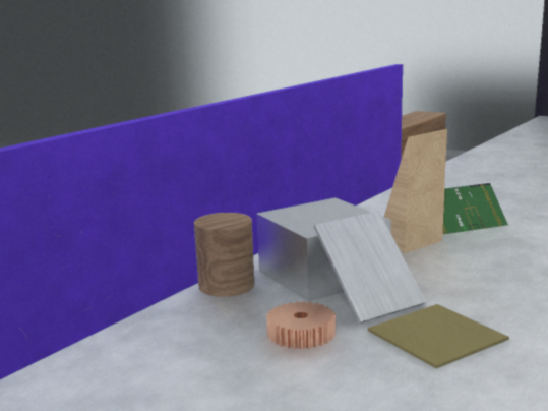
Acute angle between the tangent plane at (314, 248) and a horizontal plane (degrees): 90°
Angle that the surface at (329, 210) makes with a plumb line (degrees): 90°
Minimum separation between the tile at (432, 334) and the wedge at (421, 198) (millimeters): 147 millimetres
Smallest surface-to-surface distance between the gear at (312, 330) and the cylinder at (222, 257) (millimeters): 78 millimetres
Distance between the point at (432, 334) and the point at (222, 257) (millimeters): 216 millimetres
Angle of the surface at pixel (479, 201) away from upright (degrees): 46°
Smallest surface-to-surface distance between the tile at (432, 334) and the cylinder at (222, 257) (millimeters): 145 millimetres
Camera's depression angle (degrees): 16°
